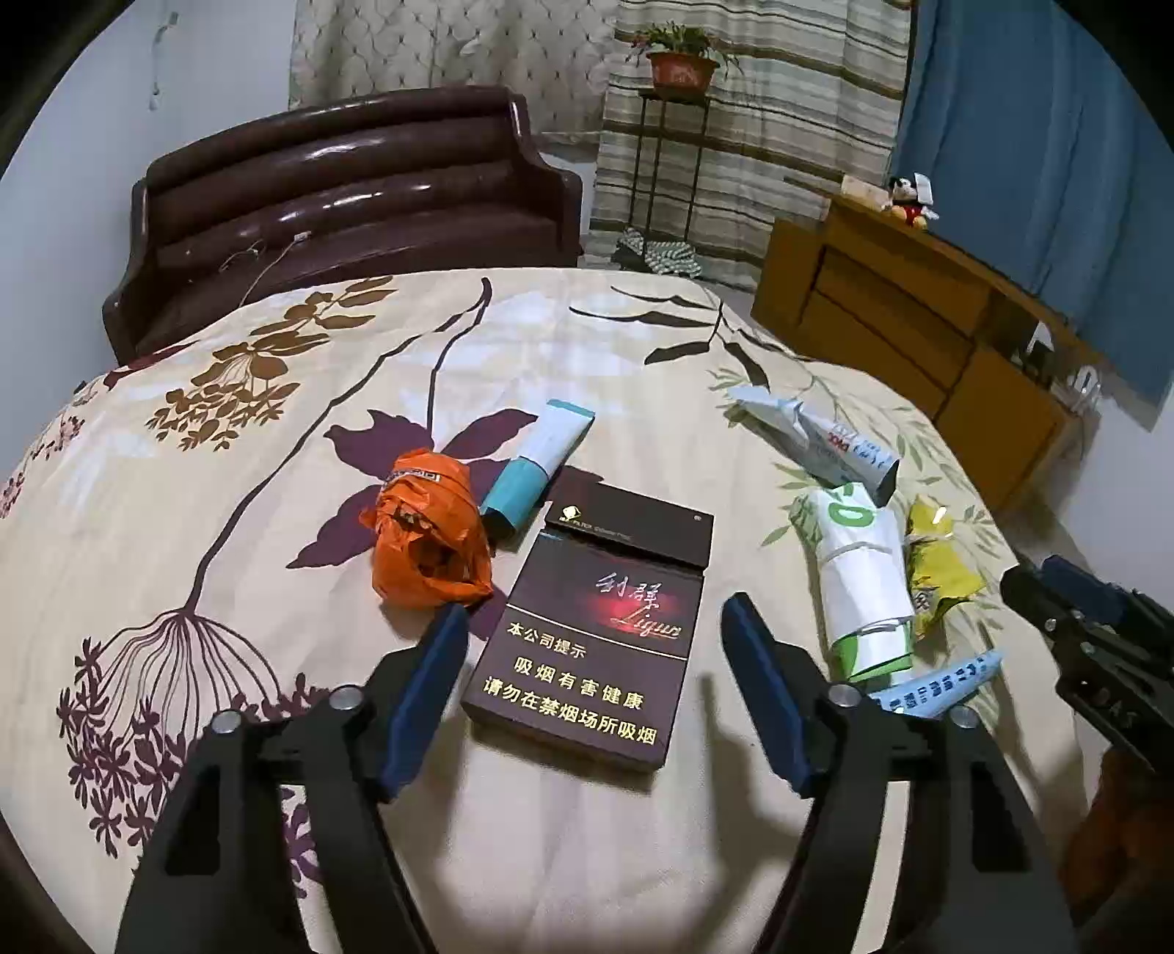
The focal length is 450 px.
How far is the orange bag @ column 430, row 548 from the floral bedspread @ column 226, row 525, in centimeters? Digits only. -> 11.7
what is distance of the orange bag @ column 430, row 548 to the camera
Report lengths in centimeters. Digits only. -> 12.6
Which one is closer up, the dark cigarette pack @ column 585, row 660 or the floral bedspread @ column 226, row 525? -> dark cigarette pack
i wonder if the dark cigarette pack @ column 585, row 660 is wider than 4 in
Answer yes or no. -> no
